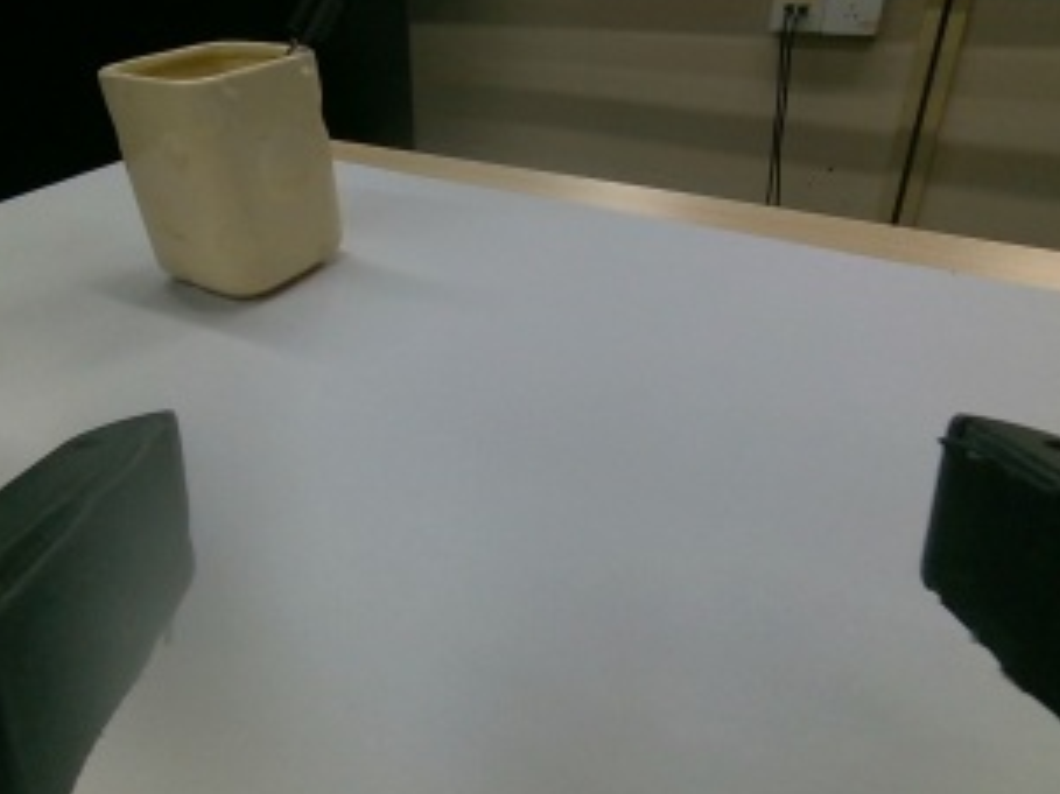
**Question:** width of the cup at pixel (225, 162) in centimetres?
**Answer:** 9.6 cm

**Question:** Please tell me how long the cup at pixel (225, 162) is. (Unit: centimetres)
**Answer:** 13.7 cm

